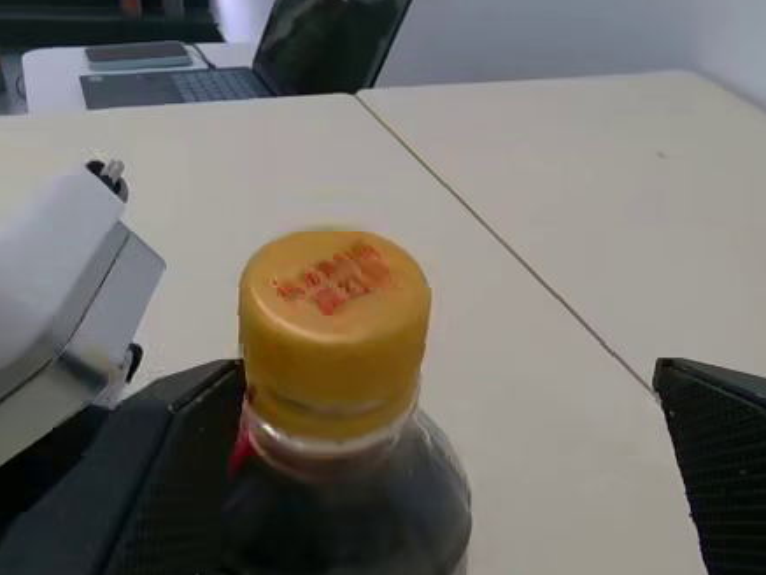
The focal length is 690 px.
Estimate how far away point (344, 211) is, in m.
0.421
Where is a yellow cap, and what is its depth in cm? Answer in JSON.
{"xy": [337, 302], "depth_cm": 9.9}
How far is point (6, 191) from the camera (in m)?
0.395
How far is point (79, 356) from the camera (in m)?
0.106
